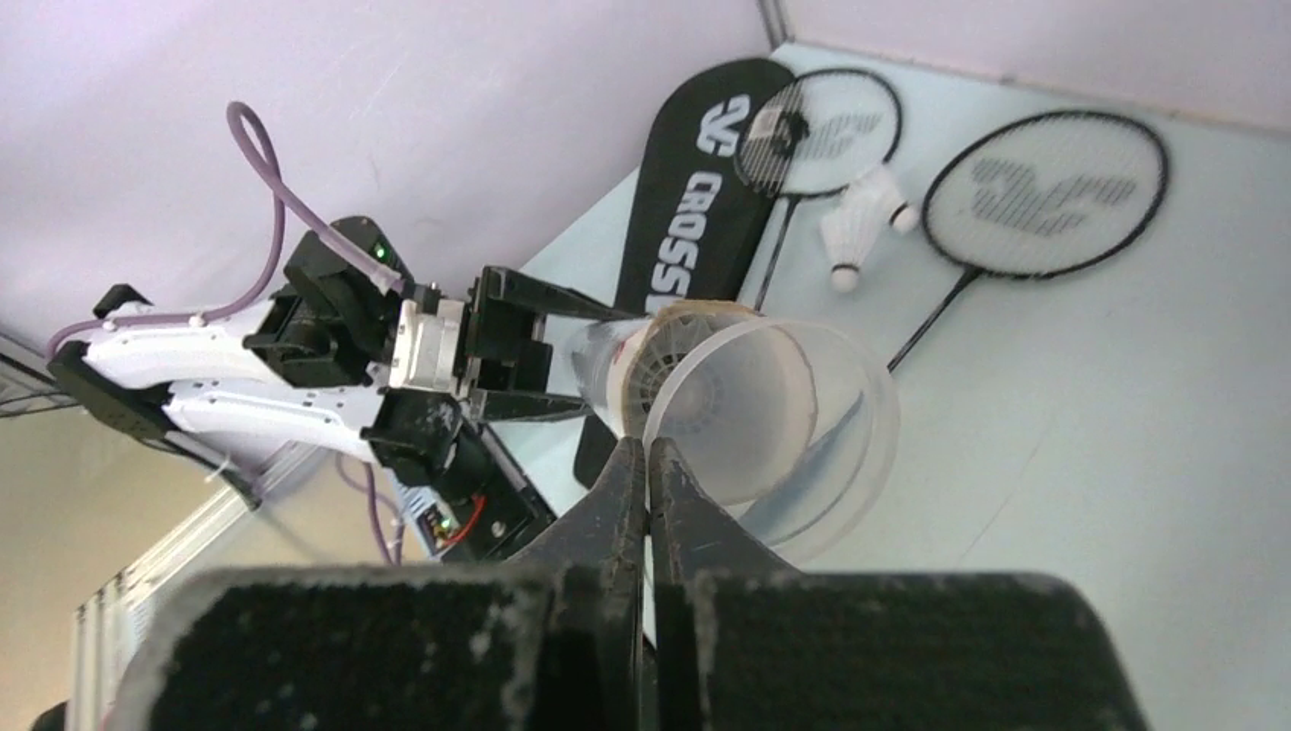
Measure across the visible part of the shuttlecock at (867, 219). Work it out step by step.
True span ≈ 10.6 cm
Edges: (830, 259), (898, 187)
Apparent span = √((898 − 830)² + (259 − 187)²) = 99 px
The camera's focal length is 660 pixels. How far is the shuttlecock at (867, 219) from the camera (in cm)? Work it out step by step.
Distance = focal length × true span ÷ apparent span = 660 × 10.6 ÷ 99 = 70.7 cm
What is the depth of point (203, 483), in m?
0.943
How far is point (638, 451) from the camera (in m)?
0.127
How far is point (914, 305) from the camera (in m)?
0.623
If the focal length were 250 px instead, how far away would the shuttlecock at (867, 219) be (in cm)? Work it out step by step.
Distance = focal length × true span ÷ apparent span = 250 × 10.6 ÷ 99 = 26.8 cm
